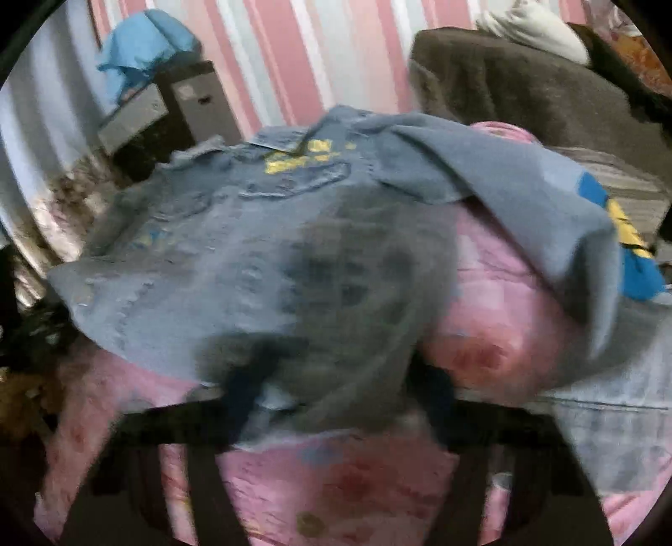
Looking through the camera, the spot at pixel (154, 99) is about 43 cm away.
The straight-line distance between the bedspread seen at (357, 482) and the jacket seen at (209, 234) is 25 cm.
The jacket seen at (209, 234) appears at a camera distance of 25 cm.
